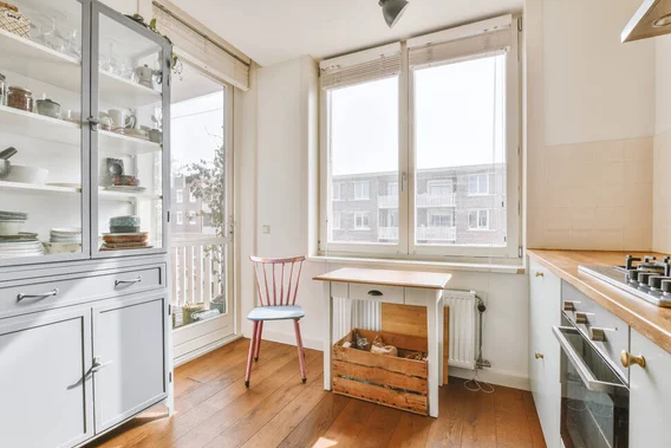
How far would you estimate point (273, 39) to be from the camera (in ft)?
8.75

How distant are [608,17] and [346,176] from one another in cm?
199

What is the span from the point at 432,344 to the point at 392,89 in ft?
6.68

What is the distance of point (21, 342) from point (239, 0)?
230 cm

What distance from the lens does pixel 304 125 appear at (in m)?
2.93

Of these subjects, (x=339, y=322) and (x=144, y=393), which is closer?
(x=144, y=393)

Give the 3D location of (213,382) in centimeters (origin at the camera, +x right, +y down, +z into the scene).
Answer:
(-87, 113, 226)

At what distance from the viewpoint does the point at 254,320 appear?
2.20 metres

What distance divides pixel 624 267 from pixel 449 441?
3.88 feet

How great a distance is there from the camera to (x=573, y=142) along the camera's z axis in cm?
204

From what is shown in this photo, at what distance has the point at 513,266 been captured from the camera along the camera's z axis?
2.26 meters

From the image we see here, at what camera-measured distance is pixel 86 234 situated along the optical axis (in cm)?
154

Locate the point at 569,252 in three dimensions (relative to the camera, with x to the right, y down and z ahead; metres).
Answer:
(1.40, 0.17, 1.93)

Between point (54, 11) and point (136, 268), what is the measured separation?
1297mm

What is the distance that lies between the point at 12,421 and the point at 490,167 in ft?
9.68

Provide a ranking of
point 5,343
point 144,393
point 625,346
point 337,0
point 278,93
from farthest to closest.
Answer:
point 278,93
point 337,0
point 144,393
point 5,343
point 625,346

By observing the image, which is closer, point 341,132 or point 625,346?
point 625,346

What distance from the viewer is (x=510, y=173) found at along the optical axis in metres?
2.33

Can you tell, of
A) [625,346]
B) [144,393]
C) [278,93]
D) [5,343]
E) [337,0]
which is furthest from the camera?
[278,93]

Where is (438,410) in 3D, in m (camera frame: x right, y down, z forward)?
(0.62, 1.12, 1.92)

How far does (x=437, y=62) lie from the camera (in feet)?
8.28

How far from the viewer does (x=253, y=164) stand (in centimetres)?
313

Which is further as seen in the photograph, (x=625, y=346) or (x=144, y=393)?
(x=144, y=393)
